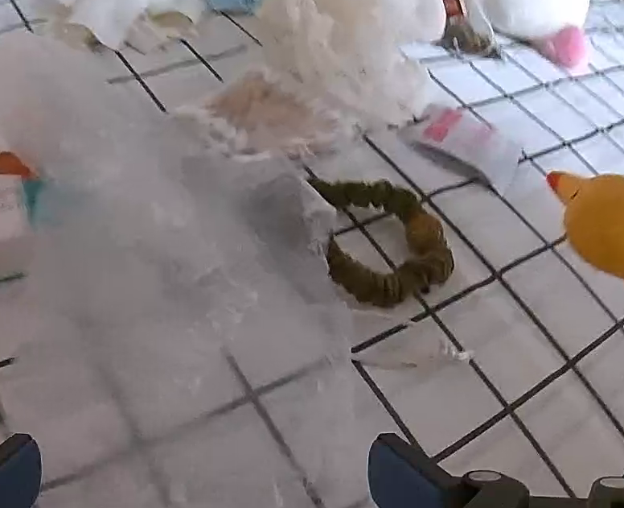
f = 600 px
Query: Can you tell how far the point at (46, 8) is from the camera? Reply in plain English.
Result: Relative to the camera, the point at (46, 8) sits at a depth of 33.9 centimeters.
Query: Estimate how far from the lens the point at (185, 446) is. Reply in plain English.
Result: From where the picture was taken, the point at (185, 446) is about 16.9 centimeters away.
Query: closest to cam between the point at (331, 428) and the point at (389, 53)? Reply in plain English.
Result: Looking at the point at (331, 428) and the point at (389, 53), what sits nearer the lens is the point at (331, 428).
Query: What distance separates the point at (100, 294) from the camera? Reply in plain English.
Result: The z-distance from the camera to the point at (100, 294) is 20.0 centimeters.
Query: I need the actual distance from the point at (46, 8) to the point at (185, 446), not the on-screen one. Reply in plain English.
Result: Going straight from the point at (46, 8) to the point at (185, 446) covers 30.5 centimeters.
Query: In three-dimensional space, how far apart are the point at (331, 428) and the point at (32, 86)? Reply in plain English.
Result: Measured point to point, the point at (331, 428) and the point at (32, 86) are 16.3 centimeters apart.
Query: Estimate depth: the point at (64, 298). Reply in plain English.
Result: The range from the camera to the point at (64, 298) is 19.7 centimeters.
